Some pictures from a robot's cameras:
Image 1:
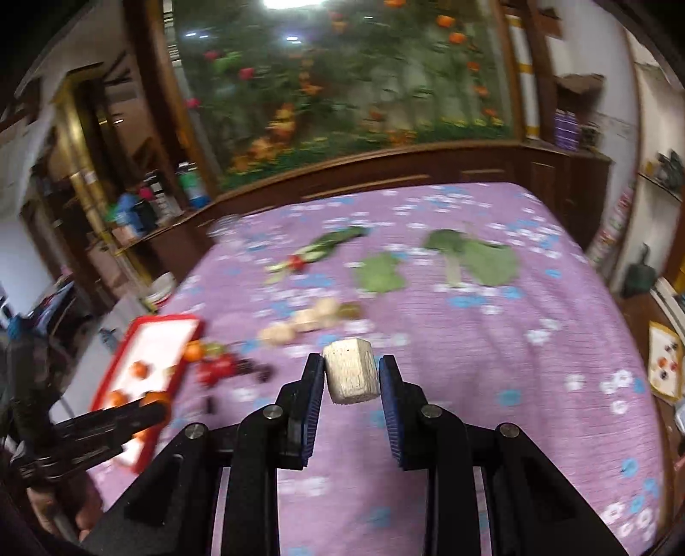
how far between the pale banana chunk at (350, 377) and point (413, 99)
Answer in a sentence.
It's about 142.8 cm.

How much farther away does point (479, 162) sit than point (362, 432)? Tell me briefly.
About 88.4 cm further away.

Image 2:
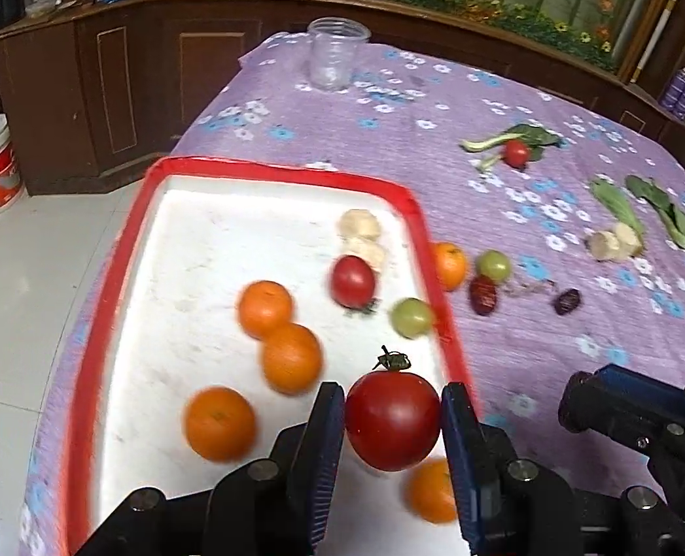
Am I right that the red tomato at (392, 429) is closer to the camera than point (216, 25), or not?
Yes.

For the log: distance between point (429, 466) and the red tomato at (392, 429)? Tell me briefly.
~8.6 cm

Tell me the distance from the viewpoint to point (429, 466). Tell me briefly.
Roughly 17.9 cm.

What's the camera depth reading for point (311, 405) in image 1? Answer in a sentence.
Its depth is about 8.6 cm.

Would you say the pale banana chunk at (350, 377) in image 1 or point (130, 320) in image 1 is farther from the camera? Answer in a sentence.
It's point (130, 320) in image 1.

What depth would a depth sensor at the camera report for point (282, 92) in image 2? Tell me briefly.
Looks like 46.3 cm.

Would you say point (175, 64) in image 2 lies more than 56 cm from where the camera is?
Yes.

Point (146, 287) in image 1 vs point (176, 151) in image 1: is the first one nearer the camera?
No.

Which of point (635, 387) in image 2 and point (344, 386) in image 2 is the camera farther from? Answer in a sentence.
The farther one is point (344, 386) in image 2.

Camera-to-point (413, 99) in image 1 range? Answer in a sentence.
It's 104.4 cm away.

